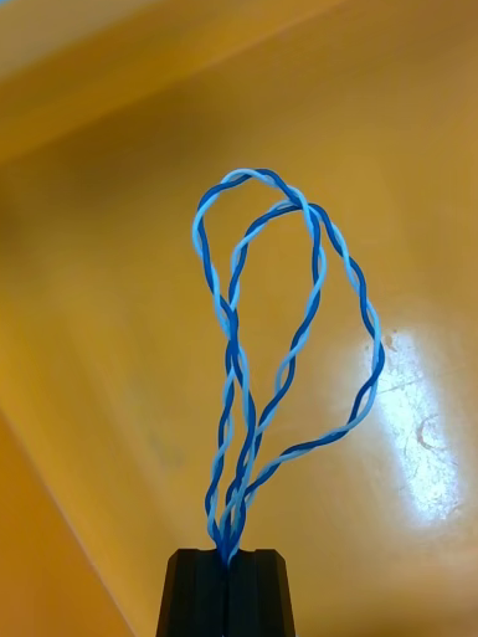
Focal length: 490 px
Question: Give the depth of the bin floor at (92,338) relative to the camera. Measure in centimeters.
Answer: That's 21.2 centimeters.

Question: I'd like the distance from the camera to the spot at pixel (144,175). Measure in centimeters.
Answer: 19.2 centimeters from the camera.

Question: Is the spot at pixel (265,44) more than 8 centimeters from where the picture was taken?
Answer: Yes

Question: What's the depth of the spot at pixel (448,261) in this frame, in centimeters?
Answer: 19.6 centimeters or so.

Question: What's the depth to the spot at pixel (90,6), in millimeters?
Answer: About 120 millimeters.

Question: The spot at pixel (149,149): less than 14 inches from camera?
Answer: Yes

